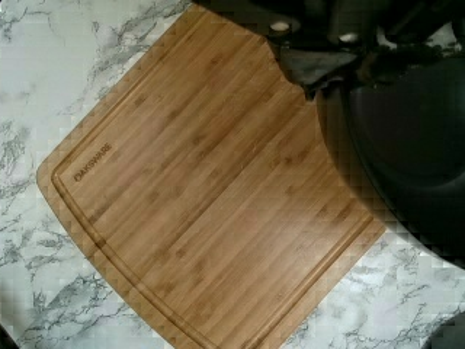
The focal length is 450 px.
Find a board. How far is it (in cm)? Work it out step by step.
Location: (208, 197)
Edges: (110, 92), (324, 295)
Size in pixels = √((324 − 110)² + (295 − 92)²) = 295 px
True size ≈ 29.6 cm
Depth = focal length × true size / size in pixels = 450 × 29.6 / 295 = 45.2 cm
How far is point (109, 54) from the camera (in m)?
0.49
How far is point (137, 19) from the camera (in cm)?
49.5
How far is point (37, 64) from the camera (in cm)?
50.4
